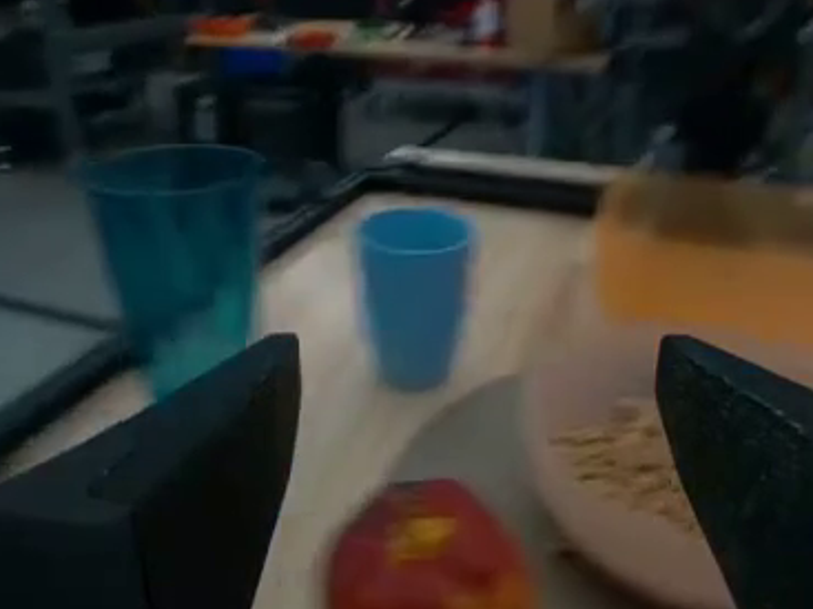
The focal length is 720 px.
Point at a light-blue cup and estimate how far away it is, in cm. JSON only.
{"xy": [402, 275], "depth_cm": 41.7}
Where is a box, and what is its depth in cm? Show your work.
Pixel: (548, 29)
Opposite edges: (506, 16), (583, 16)
Size in the image = 583 - 506 = 77 px
Real size: about 30.2 cm
Depth = focal length * real size / size in the image = 720 * 30.2 / 77 = 282.4 cm
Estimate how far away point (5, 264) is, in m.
2.765
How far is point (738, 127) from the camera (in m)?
0.669
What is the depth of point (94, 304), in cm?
247.9
